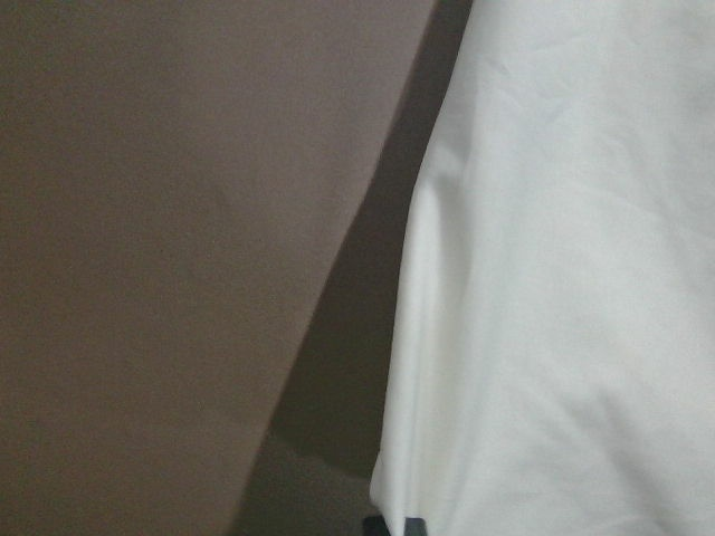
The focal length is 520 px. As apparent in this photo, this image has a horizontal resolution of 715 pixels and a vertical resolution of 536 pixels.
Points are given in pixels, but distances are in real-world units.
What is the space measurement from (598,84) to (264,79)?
13.0 cm

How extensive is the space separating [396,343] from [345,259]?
0.131 feet

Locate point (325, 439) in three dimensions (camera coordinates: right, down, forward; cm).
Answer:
(-1.2, 6.3, 19.3)

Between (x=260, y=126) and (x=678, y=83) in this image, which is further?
(x=678, y=83)

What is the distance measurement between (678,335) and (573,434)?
61 mm

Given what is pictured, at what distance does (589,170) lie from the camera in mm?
203

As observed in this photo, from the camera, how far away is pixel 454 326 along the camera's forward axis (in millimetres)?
178

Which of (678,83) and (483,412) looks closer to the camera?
(483,412)

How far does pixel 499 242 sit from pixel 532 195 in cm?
2.4

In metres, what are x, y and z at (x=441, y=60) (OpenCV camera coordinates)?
(0.032, -0.081, 0.200)

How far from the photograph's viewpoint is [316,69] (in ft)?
0.63

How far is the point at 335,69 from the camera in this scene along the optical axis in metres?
0.19

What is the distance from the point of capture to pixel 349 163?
195 mm

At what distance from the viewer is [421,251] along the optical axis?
0.18 meters

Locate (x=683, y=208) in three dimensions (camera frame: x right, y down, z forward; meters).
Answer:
(0.132, -0.025, 0.210)

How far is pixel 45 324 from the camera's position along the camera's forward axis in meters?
0.18

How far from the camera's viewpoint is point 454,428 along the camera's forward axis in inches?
6.77

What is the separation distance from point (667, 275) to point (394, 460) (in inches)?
5.44

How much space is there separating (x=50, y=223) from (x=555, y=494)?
0.685 ft

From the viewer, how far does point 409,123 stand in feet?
0.65
